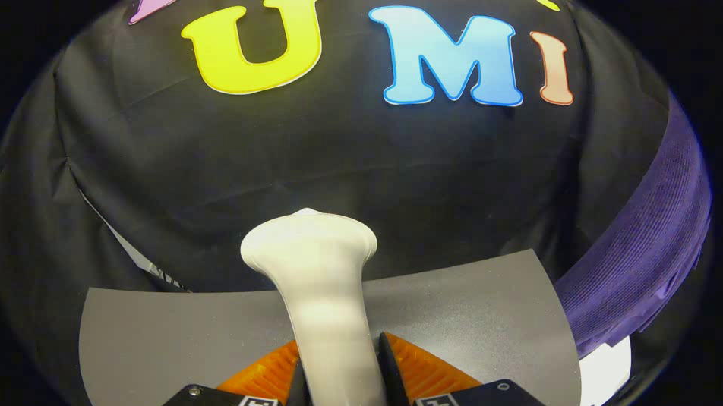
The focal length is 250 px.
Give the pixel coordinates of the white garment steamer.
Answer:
(323, 308)

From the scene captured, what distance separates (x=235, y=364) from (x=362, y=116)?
0.548m

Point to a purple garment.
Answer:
(642, 255)

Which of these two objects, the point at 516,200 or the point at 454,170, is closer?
the point at 454,170

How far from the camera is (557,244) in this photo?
75.0 cm

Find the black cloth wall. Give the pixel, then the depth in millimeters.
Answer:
(308, 156), 559 millimeters

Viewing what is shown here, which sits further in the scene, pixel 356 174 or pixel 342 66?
pixel 356 174

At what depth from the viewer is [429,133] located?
1.868 feet

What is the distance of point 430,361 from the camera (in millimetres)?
99

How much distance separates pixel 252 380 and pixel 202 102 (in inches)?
21.84

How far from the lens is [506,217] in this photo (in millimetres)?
787

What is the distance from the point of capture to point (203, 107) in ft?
1.360

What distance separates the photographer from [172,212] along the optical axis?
0.529 m

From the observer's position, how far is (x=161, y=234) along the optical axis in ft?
1.818

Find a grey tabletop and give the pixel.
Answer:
(172, 338)

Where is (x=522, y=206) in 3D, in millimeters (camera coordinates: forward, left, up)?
(758, -572, 8)

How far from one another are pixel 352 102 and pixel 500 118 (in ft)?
1.239

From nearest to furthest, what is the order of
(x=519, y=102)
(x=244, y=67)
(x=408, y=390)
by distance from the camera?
(x=408, y=390) → (x=244, y=67) → (x=519, y=102)

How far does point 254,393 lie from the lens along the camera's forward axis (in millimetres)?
65

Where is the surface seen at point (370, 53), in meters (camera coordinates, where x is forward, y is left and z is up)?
(0.435, -0.025, 0.365)

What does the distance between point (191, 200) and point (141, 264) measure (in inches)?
17.40
